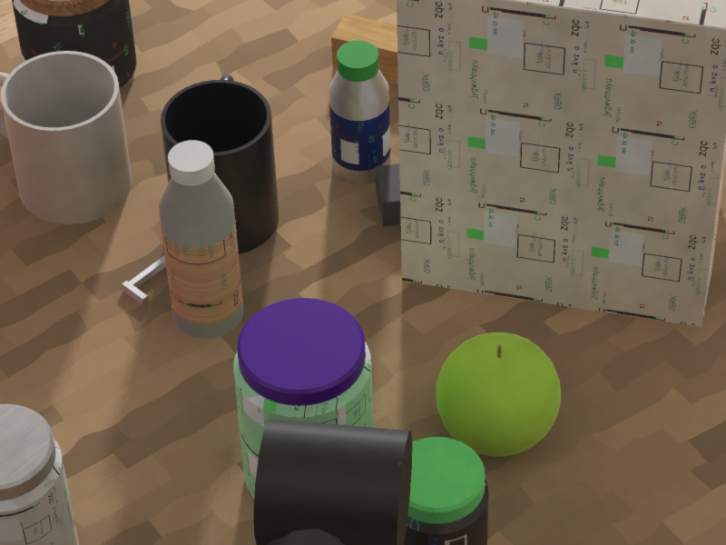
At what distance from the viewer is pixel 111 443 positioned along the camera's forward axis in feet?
5.039

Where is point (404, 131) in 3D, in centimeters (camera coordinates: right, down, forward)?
(2.8, -9.4, 152.2)

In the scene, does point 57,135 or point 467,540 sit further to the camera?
point 57,135

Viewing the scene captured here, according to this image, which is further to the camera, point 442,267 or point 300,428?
point 442,267

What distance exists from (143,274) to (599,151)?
0.351 meters

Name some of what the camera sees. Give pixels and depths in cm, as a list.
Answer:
- mug (227,128): 166.2 cm
- jar (446,494): 135.1 cm

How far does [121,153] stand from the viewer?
5.465 feet

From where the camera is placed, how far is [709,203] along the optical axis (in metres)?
1.505

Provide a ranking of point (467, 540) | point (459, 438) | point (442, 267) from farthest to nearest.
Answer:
1. point (442, 267)
2. point (459, 438)
3. point (467, 540)

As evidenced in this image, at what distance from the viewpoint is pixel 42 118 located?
67.02 inches

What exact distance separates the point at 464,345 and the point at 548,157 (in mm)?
137

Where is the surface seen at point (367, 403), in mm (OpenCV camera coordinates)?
(3, 83, 1436)

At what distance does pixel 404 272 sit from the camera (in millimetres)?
1623

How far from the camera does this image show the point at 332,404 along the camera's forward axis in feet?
4.608

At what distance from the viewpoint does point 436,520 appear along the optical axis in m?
1.350

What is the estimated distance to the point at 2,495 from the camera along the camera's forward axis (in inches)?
53.51

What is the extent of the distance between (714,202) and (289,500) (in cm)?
50.9

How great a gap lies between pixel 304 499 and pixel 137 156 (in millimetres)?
673
